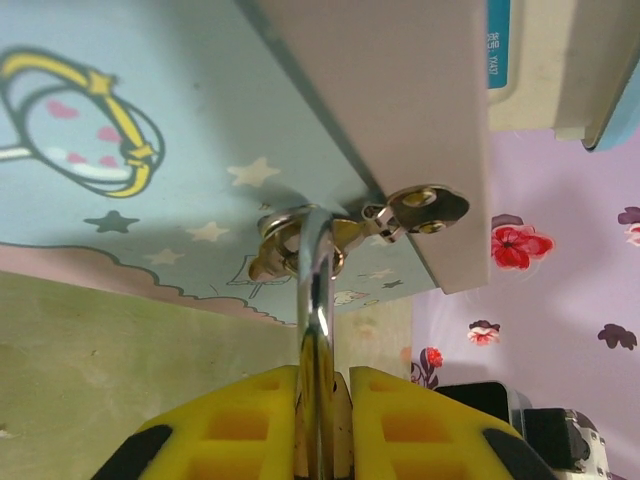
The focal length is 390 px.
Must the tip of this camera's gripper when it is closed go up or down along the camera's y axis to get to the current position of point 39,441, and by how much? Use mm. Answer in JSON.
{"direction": "down", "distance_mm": 21}

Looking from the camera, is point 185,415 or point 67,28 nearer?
point 67,28

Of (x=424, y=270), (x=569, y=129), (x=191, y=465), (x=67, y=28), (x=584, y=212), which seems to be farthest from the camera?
(x=584, y=212)

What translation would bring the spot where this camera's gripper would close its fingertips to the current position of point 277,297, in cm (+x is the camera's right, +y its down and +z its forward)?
(-1.4, -1.3, 2.1)

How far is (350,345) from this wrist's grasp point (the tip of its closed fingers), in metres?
0.23

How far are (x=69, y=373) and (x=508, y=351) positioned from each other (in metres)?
0.59

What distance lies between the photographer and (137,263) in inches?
3.19

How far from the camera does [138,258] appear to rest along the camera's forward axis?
0.08 m

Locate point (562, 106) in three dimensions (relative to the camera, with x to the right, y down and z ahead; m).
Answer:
(0.135, -0.074, 0.217)

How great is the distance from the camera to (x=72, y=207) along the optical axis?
0.200 ft

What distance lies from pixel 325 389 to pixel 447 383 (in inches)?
23.26

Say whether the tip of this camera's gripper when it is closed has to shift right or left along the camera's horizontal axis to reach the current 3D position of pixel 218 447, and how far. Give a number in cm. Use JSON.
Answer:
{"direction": "left", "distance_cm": 1.6}

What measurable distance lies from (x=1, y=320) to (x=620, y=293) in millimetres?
660

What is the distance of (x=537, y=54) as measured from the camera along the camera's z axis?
7.43 inches

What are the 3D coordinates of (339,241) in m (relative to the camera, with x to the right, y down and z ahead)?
(0.004, 0.000, 0.075)

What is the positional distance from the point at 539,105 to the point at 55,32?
243mm

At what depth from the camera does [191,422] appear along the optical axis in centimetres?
6.6

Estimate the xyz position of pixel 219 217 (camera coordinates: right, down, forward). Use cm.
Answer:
(-1.8, -0.4, 7.0)

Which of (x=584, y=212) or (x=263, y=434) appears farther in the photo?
(x=584, y=212)

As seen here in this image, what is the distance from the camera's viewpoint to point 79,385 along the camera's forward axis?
0.11 meters

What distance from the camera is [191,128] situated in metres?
0.05

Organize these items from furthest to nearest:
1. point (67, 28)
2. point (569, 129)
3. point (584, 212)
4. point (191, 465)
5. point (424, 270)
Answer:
1. point (584, 212)
2. point (569, 129)
3. point (424, 270)
4. point (191, 465)
5. point (67, 28)

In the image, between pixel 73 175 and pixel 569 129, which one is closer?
pixel 73 175

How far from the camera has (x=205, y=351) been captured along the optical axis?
0.509ft

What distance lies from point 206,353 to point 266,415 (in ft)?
0.31

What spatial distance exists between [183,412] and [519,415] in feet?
0.51

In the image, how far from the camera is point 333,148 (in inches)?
2.22
